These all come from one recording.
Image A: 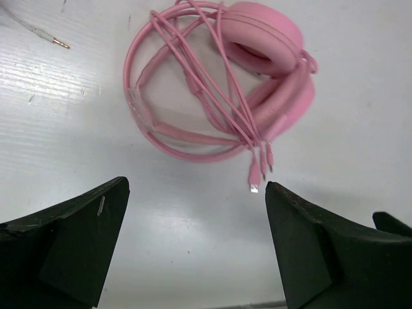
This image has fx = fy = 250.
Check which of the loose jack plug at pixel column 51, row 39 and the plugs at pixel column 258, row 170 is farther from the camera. plugs
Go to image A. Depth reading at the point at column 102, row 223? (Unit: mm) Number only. 113
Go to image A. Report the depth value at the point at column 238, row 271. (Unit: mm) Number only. 416
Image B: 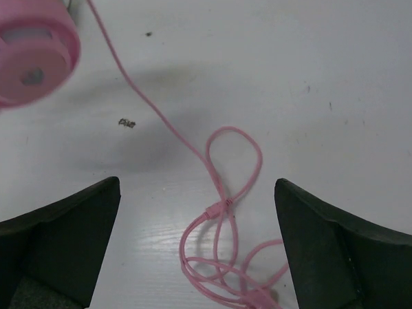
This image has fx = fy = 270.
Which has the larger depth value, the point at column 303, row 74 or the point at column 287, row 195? point at column 303, row 74
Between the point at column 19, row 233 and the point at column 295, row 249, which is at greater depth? point at column 295, row 249
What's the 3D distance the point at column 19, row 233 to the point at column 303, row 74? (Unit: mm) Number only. 371
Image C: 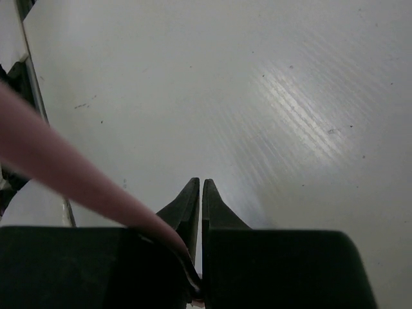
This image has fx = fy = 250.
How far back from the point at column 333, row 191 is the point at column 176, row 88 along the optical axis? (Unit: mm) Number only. 77
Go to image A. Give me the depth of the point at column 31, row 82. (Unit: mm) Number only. 256
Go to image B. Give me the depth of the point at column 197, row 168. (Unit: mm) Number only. 353
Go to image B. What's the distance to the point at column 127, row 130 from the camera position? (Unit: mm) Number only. 397
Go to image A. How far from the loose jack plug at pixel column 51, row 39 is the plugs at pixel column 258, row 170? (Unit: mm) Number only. 309
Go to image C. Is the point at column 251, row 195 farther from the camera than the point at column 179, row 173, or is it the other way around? point at column 179, row 173
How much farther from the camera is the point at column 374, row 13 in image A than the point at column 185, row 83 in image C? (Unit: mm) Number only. 200
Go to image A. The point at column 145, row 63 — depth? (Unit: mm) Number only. 297
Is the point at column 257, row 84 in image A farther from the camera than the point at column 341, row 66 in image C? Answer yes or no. Yes.
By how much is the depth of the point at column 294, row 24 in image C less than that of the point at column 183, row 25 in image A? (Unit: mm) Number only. 122
